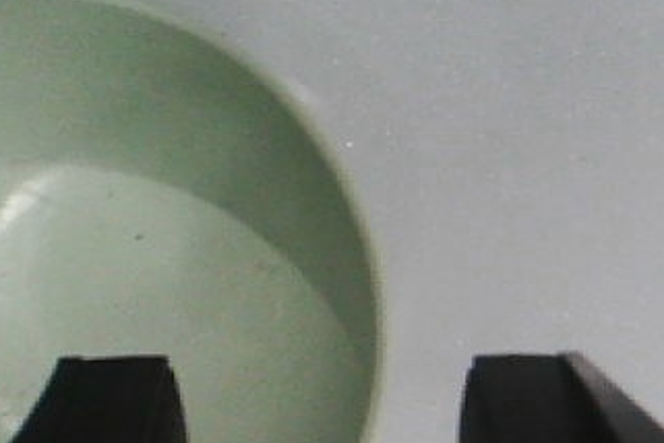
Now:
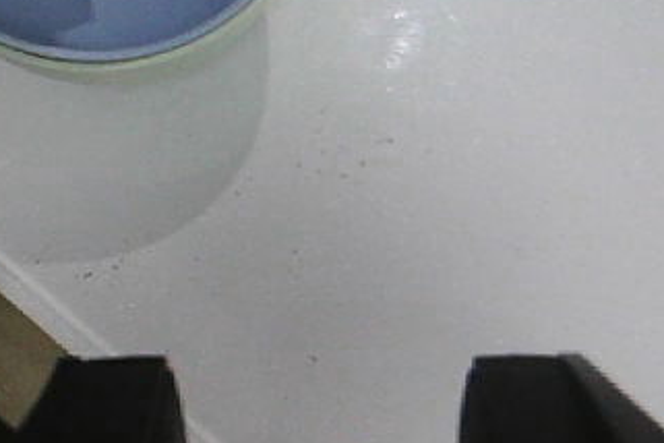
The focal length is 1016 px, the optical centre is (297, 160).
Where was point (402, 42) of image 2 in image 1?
hidden
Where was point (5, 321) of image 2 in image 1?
hidden
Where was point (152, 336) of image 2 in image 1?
out of view
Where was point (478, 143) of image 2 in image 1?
out of view
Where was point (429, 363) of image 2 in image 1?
out of view
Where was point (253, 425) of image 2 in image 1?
out of view
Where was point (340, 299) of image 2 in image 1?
out of view
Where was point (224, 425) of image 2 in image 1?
out of view
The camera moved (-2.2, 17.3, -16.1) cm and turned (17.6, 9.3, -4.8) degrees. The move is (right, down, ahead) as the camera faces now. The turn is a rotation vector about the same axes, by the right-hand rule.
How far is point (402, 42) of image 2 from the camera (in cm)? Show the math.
Match in image 1: hidden, so can't triangulate
Depth ≈ 38.0 cm
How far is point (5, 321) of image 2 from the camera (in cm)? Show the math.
Match in image 1: hidden, so can't triangulate
Depth ≈ 119.5 cm
